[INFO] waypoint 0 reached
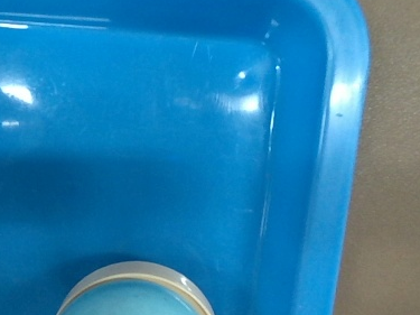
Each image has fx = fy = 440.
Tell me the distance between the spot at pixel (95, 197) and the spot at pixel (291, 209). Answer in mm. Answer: 79 mm
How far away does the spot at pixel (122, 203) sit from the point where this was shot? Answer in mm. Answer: 179 mm
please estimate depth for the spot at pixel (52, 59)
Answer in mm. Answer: 175 mm
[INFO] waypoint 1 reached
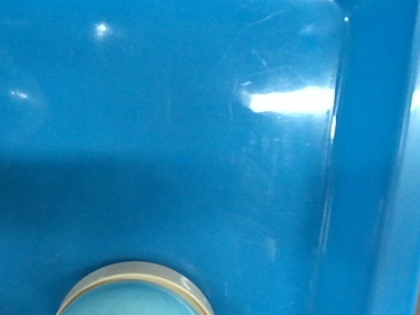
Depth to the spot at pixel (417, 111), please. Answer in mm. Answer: 135 mm
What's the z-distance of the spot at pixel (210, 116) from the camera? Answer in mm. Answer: 163 mm
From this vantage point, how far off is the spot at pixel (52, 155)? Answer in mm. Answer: 162 mm
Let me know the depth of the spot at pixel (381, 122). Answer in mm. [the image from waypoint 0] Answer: 183 mm
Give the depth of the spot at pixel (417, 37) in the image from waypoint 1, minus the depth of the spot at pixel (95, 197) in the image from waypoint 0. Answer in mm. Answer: -43 mm
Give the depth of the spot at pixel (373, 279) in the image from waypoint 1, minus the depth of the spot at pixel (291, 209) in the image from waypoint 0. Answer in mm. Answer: -24 mm
